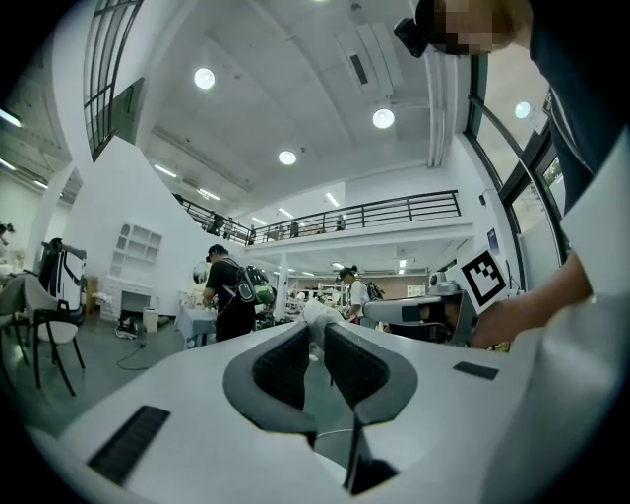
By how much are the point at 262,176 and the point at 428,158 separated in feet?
27.881

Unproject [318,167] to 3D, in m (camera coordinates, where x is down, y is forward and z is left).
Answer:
(-4.191, 7.135, -0.132)

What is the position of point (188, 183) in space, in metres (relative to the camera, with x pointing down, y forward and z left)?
(-4.216, 7.408, 8.259)

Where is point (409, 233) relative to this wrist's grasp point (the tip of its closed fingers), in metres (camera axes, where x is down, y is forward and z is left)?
(-0.527, 4.212, -2.999)

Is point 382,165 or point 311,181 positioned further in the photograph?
point 311,181

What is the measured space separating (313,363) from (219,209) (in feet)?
41.832

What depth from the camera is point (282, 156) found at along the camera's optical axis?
5.328m

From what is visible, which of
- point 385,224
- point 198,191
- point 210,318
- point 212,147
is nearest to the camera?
point 210,318

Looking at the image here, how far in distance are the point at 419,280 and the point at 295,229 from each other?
9527mm

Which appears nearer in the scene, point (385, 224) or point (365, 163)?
point (385, 224)

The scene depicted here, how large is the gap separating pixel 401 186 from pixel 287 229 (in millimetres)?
5820

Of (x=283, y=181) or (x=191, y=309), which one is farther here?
(x=283, y=181)

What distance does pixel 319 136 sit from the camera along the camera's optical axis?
225.01 inches

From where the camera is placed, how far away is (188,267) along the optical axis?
392.8 cm

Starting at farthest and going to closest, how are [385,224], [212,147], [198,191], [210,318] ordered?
[198,191] > [212,147] > [385,224] > [210,318]

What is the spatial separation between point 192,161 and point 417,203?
1125.4 centimetres

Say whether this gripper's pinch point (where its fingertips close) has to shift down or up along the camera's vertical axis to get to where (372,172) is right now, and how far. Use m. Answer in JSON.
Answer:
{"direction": "up", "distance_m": 3.463}

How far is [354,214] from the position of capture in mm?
5930

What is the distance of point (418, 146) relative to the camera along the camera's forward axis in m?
4.962

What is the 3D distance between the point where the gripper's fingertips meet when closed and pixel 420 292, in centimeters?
1224.2

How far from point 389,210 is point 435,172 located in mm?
2723

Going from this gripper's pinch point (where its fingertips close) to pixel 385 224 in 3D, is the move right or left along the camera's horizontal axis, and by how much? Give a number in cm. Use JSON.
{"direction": "right", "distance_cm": 230.9}

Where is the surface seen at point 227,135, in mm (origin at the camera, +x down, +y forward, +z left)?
(-5194, 5219, 4031)

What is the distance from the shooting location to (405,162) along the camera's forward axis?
5.263m

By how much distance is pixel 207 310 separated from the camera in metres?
1.867

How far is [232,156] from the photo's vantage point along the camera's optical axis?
644.7 cm

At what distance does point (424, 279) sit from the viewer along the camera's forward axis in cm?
936.6
